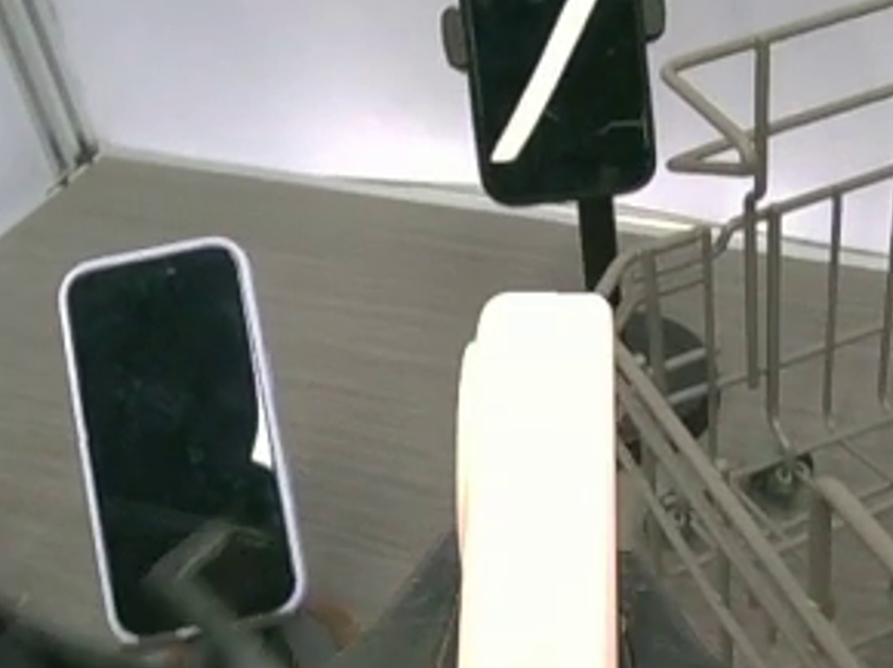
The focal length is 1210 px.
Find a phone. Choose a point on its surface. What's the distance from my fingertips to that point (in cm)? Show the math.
Where the fingertips would meet: at (539, 578), depth: about 14.9 cm
Phone: at (552, 35), depth: about 49.2 cm
Ahead = object depth - fingertip depth = 49.2 - 14.9 = 34.3 cm
Right of the fingertips: about -0.1 cm
Down from the fingertips: about -18.0 cm
Straight-line distance = sqrt(ahead^2 + right^2 + down^2) = sqrt(34.3^2 + (-0.1)^2 + (-18.0)^2) = 38.7 cm
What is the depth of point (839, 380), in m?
0.628
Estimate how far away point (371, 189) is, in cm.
82.6
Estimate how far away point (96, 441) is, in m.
0.456
